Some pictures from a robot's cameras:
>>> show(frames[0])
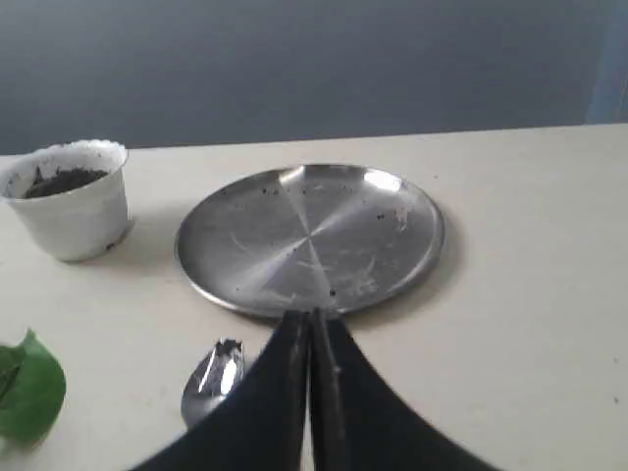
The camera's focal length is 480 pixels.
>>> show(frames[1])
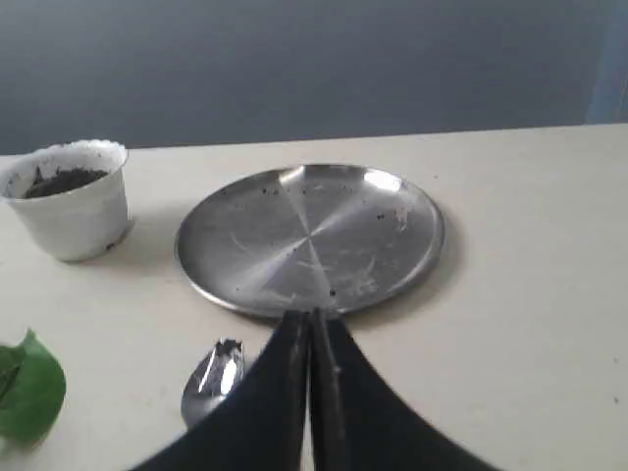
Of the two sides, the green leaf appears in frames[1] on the left.
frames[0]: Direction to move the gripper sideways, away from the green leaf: right.
